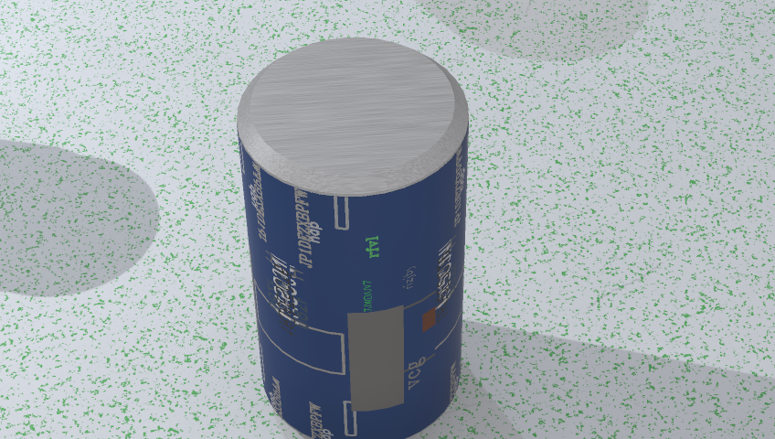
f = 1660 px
- the can at column 356, row 235-the surface at column 473, row 87 closer to camera: the can at column 356, row 235
- the surface at column 342, row 368-the surface at column 47, row 245 closer to camera: the surface at column 342, row 368
- the surface at column 242, row 252-the surface at column 415, row 169 closer to camera: the surface at column 415, row 169
- the surface at column 387, row 434 depth estimate: 52.7 cm
- camera range to the surface at column 242, row 311: 57.8 cm
- line length the surface at column 415, row 169 to the can at column 356, row 235: 2.5 cm
